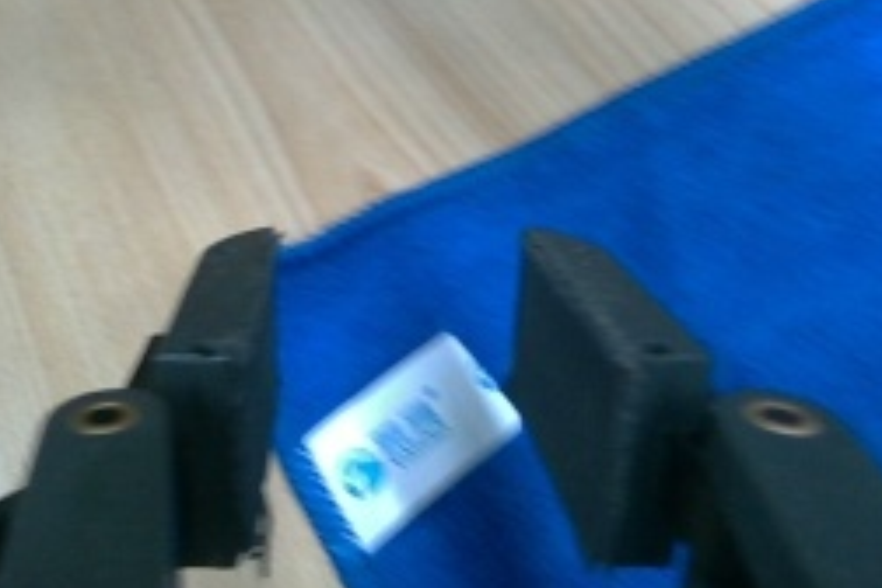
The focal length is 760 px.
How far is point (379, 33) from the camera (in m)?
0.183
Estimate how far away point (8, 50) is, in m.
0.192
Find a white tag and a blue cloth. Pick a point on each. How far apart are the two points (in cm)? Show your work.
White tag: pixel (432, 418), depth ≈ 13.4 cm
Blue cloth: pixel (824, 183), depth ≈ 15.0 cm
Offset in the image plane ≈ 9.1 cm
Depth offset = 15.0 - 13.4 = 1.6 cm
Straight-line distance = √(offset in the image plane² + depth offset²) = √(9.1² + 1.6²) = 9.2 cm
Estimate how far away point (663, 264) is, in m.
0.145
